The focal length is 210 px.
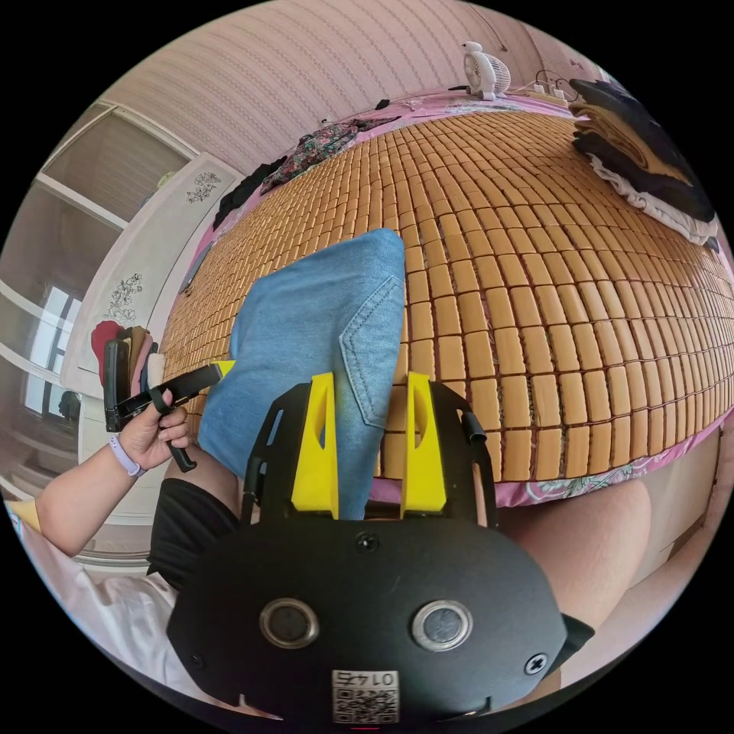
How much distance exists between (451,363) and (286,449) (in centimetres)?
12.5

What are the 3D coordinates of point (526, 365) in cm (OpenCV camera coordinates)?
(11.0, -0.6, 12.5)

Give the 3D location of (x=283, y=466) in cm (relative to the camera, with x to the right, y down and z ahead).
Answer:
(-3.1, 3.3, 6.9)

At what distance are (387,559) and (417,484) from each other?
0.027 m

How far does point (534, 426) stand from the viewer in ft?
0.371

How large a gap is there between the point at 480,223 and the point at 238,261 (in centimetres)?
51.6

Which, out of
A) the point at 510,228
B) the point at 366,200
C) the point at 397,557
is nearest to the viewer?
the point at 397,557

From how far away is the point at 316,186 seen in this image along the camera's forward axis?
379 mm

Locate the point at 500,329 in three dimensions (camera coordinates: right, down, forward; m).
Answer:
(0.098, -0.034, 0.139)

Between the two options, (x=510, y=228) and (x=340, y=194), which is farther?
(x=340, y=194)

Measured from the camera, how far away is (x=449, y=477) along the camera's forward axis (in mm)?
64

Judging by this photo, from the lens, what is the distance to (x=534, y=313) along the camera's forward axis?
12.9cm

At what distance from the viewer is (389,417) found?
0.160 metres

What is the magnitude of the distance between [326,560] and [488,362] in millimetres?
148

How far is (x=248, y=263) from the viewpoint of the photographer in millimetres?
391

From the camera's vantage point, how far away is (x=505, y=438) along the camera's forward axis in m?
0.121

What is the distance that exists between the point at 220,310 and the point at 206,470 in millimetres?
329

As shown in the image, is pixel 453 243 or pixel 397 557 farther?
pixel 453 243

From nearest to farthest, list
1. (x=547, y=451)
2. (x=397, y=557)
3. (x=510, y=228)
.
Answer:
(x=397, y=557) < (x=547, y=451) < (x=510, y=228)

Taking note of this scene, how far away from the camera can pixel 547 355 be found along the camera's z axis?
0.390ft

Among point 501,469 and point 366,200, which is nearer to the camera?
point 501,469

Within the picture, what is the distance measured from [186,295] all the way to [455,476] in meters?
1.072

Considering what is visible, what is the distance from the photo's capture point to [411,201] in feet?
0.726
